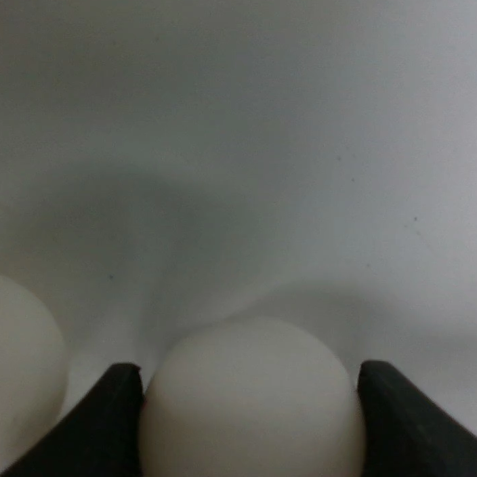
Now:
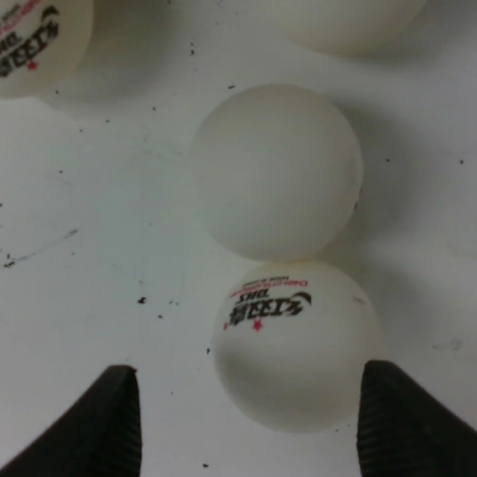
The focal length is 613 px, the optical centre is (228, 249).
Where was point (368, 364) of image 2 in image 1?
on the gripper
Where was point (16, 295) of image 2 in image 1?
out of view
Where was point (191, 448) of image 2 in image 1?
out of view
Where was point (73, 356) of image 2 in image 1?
out of view
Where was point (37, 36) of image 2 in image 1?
out of view
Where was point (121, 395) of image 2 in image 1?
on the gripper
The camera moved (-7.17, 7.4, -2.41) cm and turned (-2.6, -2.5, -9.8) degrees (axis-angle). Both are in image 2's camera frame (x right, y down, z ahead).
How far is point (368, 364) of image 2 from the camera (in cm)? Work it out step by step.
Same point in image 1: it moves with the camera, so can't triangulate
Depth ≈ 11.5 cm
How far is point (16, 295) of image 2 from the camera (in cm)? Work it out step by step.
Same point in image 1: out of view, so can't triangulate
Depth ≈ 16.7 cm
